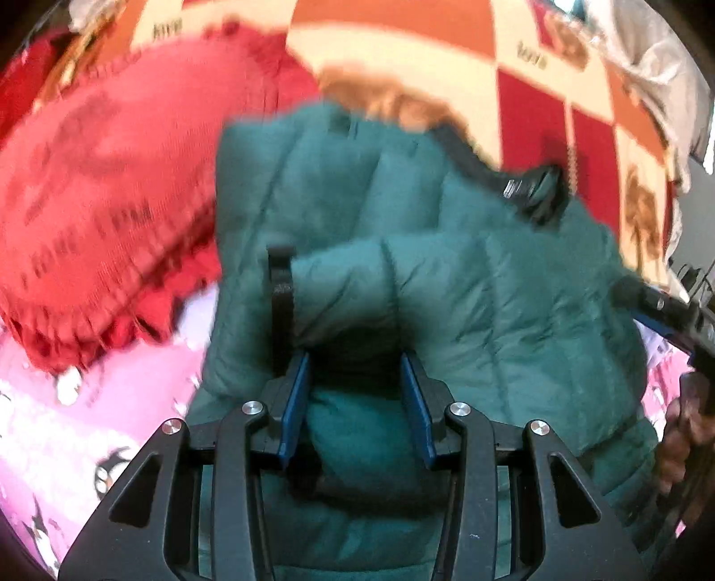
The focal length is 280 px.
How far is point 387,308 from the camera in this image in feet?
0.350

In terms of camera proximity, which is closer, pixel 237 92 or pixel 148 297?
pixel 148 297

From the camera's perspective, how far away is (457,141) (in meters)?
0.214

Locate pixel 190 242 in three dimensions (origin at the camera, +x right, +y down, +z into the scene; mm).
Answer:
(-124, -39, 179)

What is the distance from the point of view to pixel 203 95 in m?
0.165

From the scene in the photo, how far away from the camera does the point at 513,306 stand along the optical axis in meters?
0.121

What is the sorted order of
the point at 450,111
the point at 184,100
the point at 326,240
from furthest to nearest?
the point at 450,111
the point at 184,100
the point at 326,240

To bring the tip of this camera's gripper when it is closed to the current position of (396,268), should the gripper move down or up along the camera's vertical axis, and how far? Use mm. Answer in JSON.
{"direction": "up", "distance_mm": 45}

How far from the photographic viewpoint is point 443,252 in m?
0.117

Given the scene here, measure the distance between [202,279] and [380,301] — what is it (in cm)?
14.5

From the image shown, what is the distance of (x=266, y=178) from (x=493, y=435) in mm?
145

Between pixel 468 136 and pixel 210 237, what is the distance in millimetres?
284

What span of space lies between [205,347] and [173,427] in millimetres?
115

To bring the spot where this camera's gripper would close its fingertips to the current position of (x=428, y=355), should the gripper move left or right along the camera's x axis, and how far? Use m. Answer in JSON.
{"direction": "right", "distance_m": 0.032}

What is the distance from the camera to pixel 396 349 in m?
0.114

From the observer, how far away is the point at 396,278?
108 mm

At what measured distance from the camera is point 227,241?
132 mm

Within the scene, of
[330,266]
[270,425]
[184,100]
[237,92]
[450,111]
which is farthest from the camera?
[450,111]

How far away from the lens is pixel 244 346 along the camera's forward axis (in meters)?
0.112

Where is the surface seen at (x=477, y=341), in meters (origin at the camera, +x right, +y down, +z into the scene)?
(0.058, 0.022, 0.118)

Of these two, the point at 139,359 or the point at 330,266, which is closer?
the point at 330,266

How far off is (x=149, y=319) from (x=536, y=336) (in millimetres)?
243

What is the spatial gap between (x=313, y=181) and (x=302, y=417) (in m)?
0.109

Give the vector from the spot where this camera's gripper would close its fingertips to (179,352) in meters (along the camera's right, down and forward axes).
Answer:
(-0.118, 0.005, 0.026)

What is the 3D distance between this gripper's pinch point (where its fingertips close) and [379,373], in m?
0.017

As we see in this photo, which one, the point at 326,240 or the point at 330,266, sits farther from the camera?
the point at 326,240

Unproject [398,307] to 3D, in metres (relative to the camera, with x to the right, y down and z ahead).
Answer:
(0.018, 0.006, 0.108)
